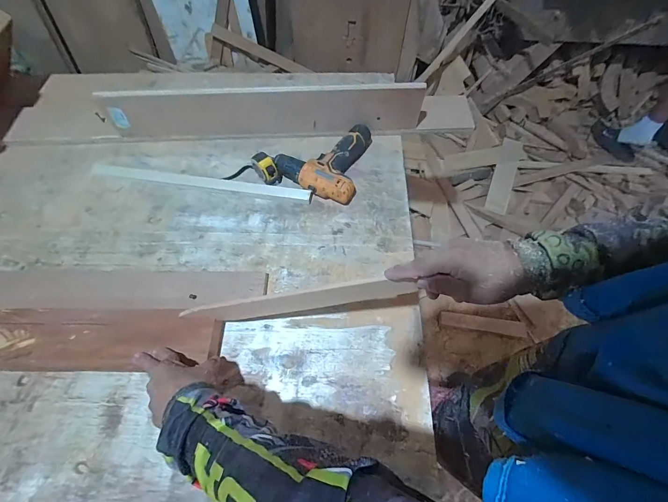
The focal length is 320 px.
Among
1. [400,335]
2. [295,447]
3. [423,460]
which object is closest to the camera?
[295,447]

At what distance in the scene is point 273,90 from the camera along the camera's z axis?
67.5 centimetres

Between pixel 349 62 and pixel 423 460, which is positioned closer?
pixel 423 460

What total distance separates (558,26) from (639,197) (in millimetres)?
959

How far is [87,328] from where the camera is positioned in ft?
1.711

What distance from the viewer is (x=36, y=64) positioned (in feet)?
4.948

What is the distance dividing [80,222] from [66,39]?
1.532m

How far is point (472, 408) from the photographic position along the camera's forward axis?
45.7 centimetres

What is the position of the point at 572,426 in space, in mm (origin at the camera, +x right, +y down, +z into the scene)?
(168, 124, 224)

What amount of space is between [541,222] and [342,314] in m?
1.448

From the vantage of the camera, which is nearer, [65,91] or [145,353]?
[145,353]

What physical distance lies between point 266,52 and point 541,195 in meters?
1.531

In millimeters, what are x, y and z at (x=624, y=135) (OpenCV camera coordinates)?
(1516, -601, 1652)

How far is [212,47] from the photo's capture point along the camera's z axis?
4.954ft

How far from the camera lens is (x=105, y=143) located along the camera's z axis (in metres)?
0.767

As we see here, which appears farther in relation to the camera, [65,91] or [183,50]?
[183,50]

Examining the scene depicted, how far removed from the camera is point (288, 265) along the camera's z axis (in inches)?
24.42

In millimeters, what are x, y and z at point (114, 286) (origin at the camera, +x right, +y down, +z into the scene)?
(-402, 65, 581)

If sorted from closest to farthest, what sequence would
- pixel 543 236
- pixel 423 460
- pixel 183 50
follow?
pixel 543 236, pixel 423 460, pixel 183 50

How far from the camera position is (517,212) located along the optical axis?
5.159 ft

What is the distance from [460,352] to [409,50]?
57.70 inches

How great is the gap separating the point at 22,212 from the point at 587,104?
2422mm

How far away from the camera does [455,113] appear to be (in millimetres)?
780
